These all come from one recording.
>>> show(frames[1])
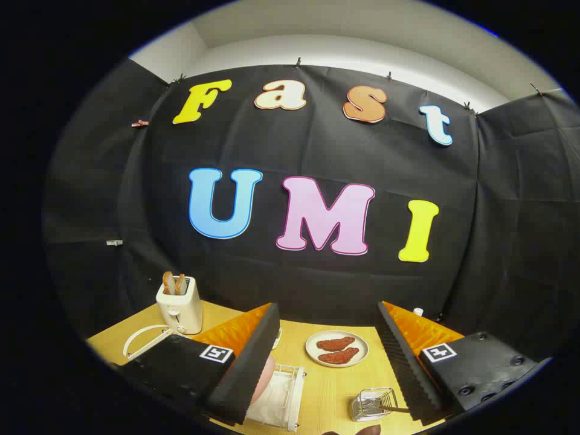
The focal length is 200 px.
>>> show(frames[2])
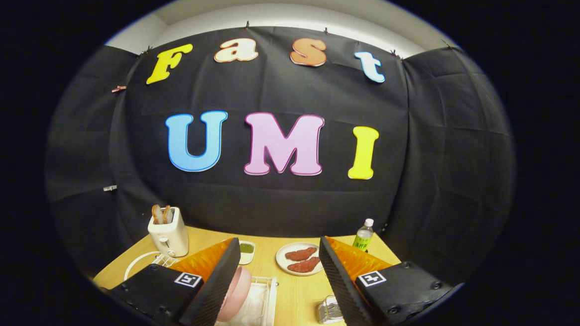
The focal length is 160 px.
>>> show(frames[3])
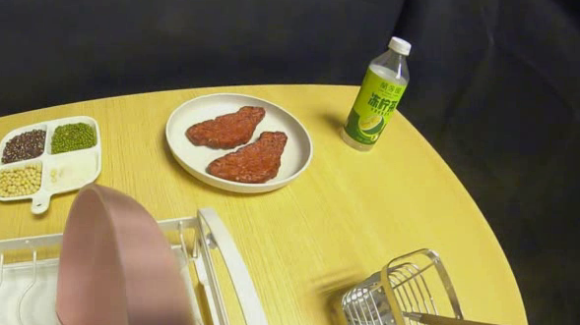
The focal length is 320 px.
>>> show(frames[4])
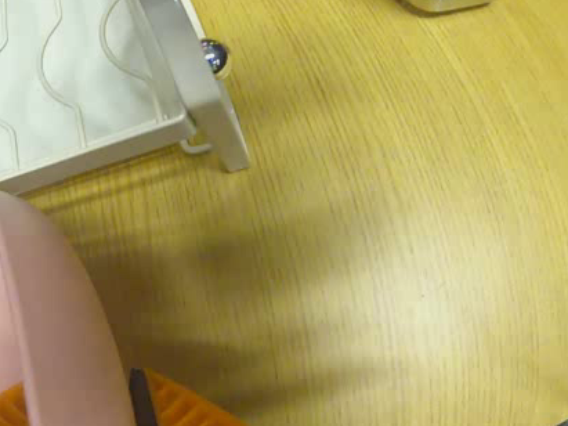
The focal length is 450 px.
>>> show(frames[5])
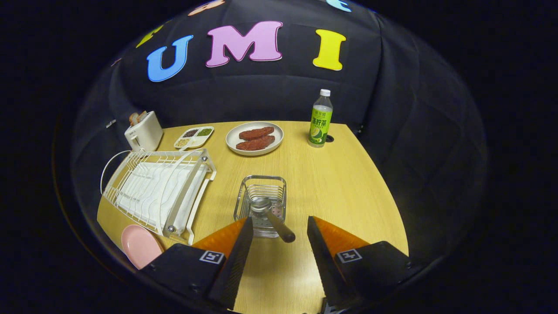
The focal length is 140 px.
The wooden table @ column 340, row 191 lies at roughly 329 mm from the camera.
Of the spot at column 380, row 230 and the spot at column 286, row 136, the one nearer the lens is the spot at column 380, row 230.
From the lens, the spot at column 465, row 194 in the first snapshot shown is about 648 mm away.
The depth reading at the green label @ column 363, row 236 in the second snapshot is 467 mm.
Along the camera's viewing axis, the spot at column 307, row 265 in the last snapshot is 188 mm out.
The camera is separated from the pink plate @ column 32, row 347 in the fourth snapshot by 77 mm.
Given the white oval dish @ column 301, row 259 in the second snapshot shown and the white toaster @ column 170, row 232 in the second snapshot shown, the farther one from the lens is the white oval dish.
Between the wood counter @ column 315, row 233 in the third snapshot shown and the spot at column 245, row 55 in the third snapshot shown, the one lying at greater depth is the spot at column 245, row 55 in the third snapshot shown.
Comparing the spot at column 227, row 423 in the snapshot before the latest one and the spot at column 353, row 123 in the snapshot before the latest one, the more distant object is the spot at column 353, row 123 in the snapshot before the latest one.
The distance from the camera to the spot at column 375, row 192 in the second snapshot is 799 mm.
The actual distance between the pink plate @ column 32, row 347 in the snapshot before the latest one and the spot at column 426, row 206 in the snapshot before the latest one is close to 181 mm.
